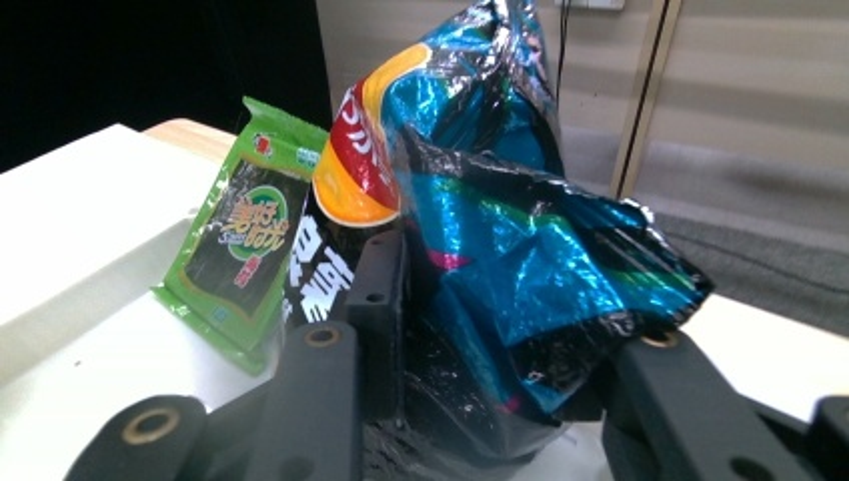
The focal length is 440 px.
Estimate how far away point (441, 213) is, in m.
0.09
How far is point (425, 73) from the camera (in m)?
0.10
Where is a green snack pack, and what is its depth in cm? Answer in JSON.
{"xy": [219, 289], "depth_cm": 27.0}
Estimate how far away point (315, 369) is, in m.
0.07
